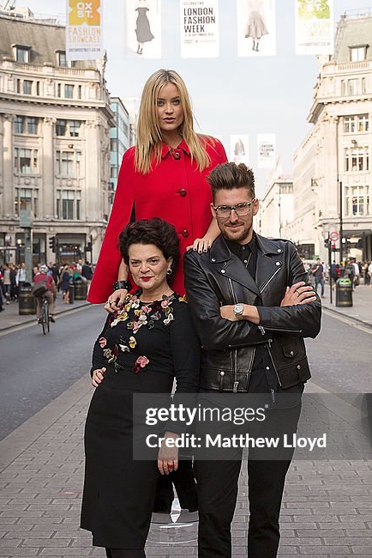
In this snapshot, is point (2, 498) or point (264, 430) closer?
point (264, 430)

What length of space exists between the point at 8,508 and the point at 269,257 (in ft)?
10.1

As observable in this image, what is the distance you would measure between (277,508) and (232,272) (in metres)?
0.97

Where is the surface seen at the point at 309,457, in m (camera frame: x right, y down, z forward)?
(1.01, 1.47, 7.29)

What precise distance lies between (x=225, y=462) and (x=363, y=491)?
2.96 metres

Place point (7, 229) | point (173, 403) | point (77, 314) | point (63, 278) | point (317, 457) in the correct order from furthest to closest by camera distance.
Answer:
point (7, 229) > point (63, 278) > point (77, 314) > point (317, 457) > point (173, 403)

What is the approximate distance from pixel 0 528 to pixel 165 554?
1111 millimetres

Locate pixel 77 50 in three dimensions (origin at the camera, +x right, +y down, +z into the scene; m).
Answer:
(-2.60, -5.47, 21.31)

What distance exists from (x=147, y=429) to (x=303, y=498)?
2.85 m

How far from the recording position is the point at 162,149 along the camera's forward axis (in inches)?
149

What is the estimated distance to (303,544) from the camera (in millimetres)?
4892

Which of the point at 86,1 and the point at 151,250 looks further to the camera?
the point at 86,1

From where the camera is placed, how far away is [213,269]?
11.3 ft

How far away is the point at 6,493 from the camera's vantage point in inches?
243

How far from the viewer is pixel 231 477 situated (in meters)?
3.49

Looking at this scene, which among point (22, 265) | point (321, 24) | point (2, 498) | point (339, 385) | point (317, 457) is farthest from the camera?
point (22, 265)

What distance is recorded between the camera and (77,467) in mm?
6955

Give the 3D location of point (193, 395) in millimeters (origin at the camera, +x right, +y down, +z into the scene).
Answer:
(27, 437, 3339)

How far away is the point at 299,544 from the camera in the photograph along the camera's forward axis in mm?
4896

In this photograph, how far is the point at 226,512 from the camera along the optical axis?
11.4ft

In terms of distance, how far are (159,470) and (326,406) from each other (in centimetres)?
627

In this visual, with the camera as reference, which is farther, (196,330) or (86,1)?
(86,1)

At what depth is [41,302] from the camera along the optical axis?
73.7 ft
